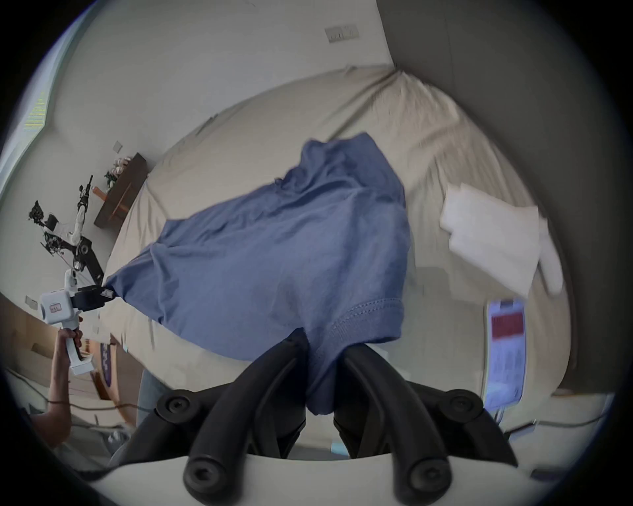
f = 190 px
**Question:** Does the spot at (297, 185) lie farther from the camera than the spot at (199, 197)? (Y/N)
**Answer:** N

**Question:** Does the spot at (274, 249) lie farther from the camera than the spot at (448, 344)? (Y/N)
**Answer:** Y

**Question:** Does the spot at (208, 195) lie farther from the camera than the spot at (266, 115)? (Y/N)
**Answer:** N

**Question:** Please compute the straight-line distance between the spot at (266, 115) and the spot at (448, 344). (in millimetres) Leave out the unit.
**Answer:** 898

